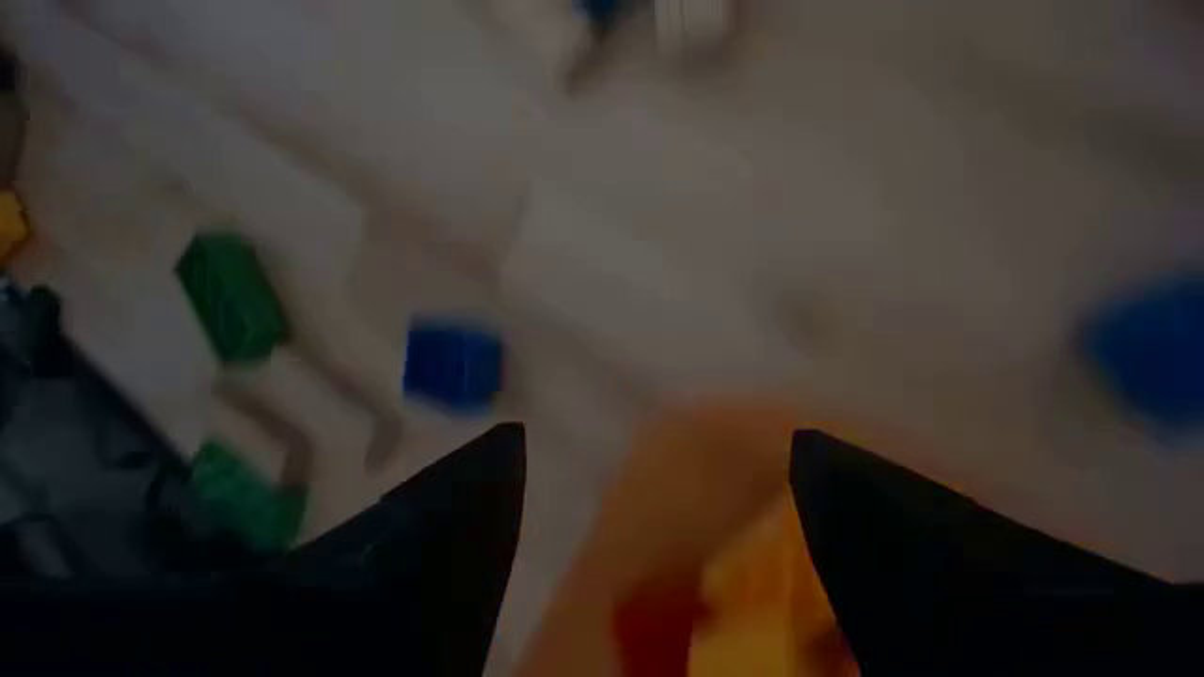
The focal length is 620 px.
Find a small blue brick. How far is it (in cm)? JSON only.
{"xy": [454, 350], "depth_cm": 23.9}
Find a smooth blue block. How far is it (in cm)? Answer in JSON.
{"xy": [1142, 337], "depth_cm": 15.1}
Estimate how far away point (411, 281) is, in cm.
27.4
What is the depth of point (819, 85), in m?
0.193
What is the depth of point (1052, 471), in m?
0.175
